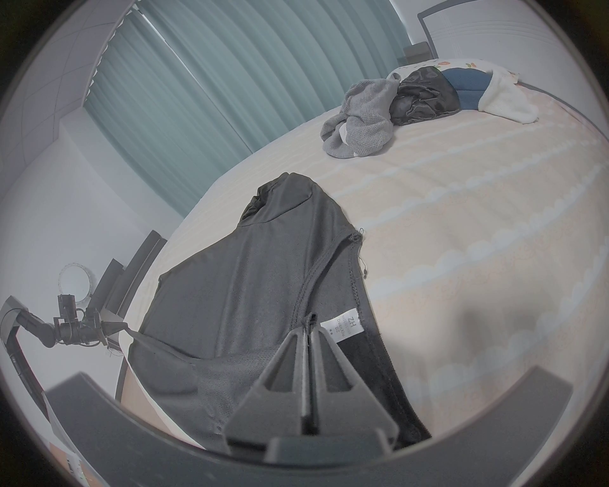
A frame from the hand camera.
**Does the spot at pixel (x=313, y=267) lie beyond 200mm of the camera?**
Nope

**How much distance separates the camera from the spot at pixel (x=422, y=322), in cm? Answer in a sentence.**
In this image, the depth of the spot at pixel (x=422, y=322) is roughly 9.2cm.

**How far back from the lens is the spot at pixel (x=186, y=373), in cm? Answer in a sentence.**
The spot at pixel (x=186, y=373) appears at a camera distance of 13.8cm.

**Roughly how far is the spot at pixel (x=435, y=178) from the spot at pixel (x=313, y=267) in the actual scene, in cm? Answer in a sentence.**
From the spot at pixel (x=435, y=178) to the spot at pixel (x=313, y=267) it is 18.2cm.

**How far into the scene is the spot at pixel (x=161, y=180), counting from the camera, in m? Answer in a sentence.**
The estimated depth of the spot at pixel (x=161, y=180) from the camera is 1.686m.

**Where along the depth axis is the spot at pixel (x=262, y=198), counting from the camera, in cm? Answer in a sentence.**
The spot at pixel (x=262, y=198) lies at roughly 33.9cm from the camera.

